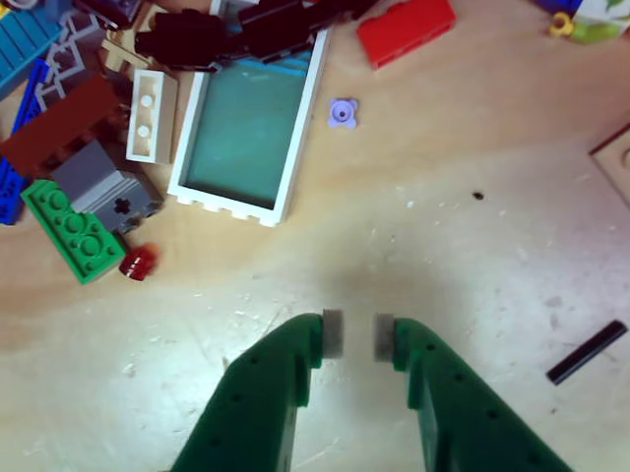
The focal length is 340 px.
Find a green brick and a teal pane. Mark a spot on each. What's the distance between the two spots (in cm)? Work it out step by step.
Green brick: at (61, 227), depth ≈ 16.7 cm
Teal pane: at (248, 139), depth ≈ 16.3 cm
Offset across the image ≈ 10.1 cm
Depth offset = 16.7 - 16.3 = 0.4 cm
Straight-line distance = √(offset across the image² + depth offset²) = √(10.1² + 0.4²) = 10.1 cm
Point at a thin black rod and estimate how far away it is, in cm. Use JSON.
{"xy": [586, 353], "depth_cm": 15.1}
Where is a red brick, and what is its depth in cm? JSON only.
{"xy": [406, 29], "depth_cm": 15.0}
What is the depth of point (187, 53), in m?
0.154
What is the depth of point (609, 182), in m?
0.148
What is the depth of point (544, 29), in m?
0.151
